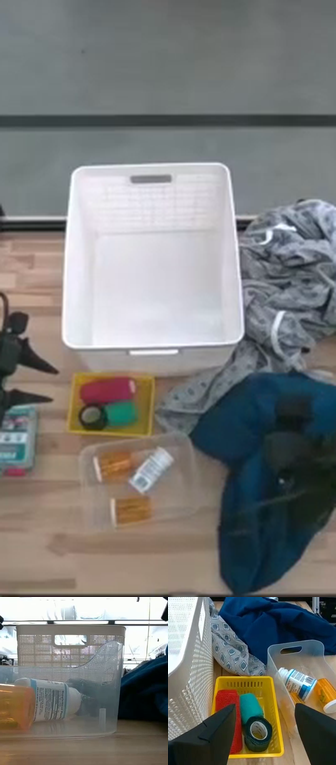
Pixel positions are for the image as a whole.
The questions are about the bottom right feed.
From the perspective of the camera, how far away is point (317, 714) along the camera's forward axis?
0.273ft

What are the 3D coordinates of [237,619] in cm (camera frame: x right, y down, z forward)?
(-3.5, -15.3, 37.5)

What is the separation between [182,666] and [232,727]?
4.9 centimetres

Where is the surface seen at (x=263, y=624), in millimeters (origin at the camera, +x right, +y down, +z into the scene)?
(29, -138, 372)

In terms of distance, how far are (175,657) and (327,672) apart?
0.407 meters

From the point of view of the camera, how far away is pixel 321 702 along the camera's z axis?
1.118ft

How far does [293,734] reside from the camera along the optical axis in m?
0.302

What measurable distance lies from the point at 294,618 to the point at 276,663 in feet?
0.392

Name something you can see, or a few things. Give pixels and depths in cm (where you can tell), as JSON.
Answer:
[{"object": "clear tray", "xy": [307, 648]}, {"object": "red cylinder", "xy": [227, 698], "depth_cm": 26.5}]

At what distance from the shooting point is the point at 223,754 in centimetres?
7.5

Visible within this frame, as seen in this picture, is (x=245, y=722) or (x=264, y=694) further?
(x=264, y=694)

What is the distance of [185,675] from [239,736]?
176 mm

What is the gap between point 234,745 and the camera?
0.772ft

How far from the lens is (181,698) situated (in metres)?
0.106

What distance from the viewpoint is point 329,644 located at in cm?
44.9

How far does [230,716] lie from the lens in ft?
0.279

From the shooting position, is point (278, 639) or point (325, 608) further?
point (325, 608)

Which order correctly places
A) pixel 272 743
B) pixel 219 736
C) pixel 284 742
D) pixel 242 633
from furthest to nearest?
pixel 242 633, pixel 284 742, pixel 272 743, pixel 219 736
